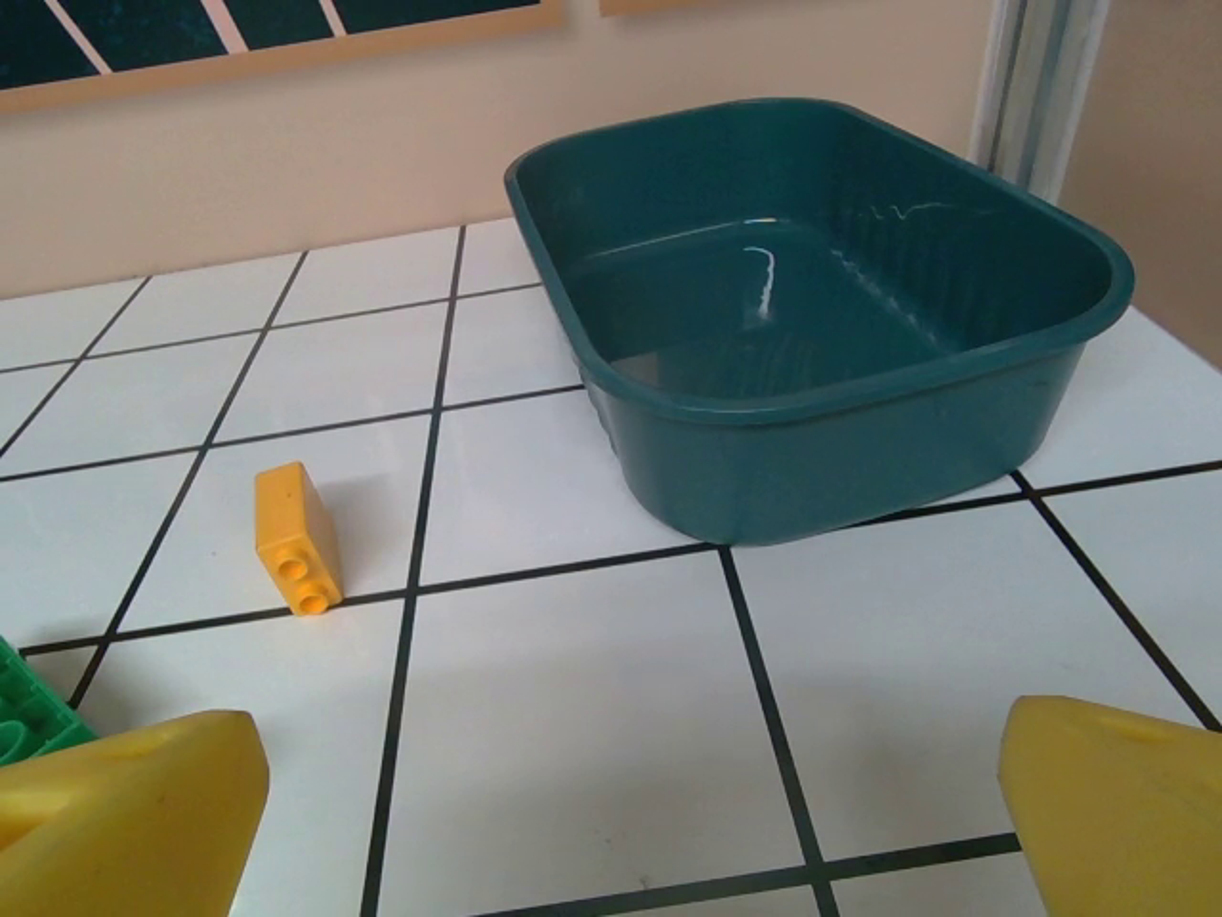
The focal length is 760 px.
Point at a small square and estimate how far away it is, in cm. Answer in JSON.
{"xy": [587, 749], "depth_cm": 19.2}
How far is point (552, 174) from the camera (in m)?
0.358
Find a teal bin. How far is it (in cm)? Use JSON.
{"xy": [829, 325], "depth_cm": 32.6}
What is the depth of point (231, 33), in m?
0.393
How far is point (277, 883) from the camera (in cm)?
17.5
